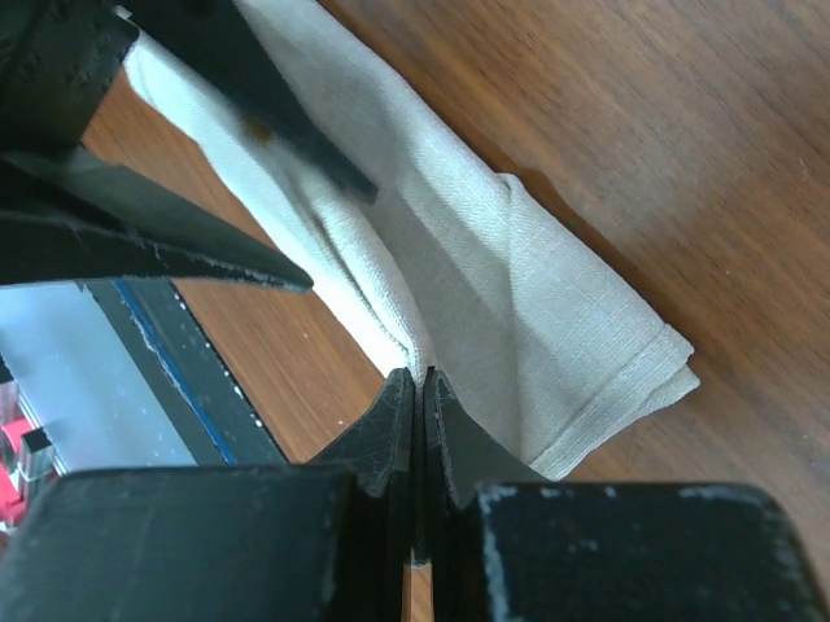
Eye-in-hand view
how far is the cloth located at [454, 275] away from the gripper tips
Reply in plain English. The Euclidean distance from the gripper fingertips to the cloth located at [454, 275] is 4.5 cm.
